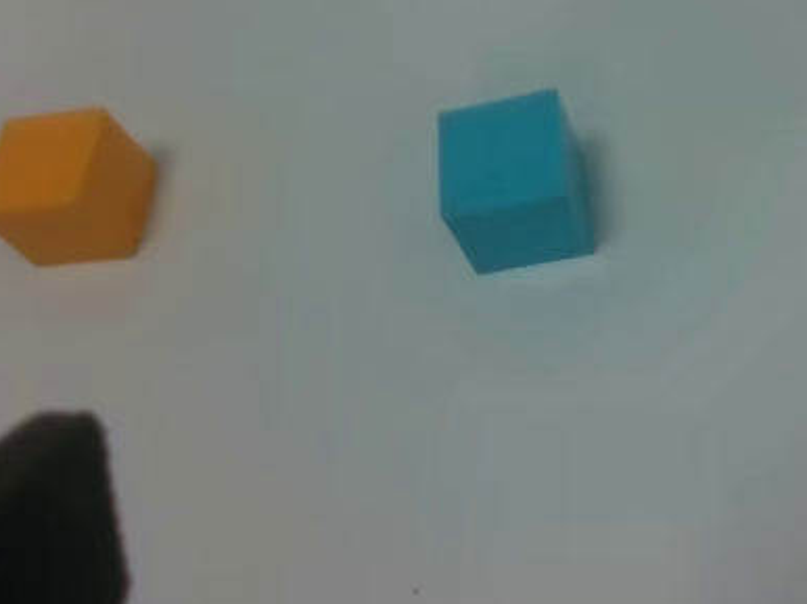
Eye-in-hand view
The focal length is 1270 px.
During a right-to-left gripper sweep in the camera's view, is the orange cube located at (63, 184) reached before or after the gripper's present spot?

after

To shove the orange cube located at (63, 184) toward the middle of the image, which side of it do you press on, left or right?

left

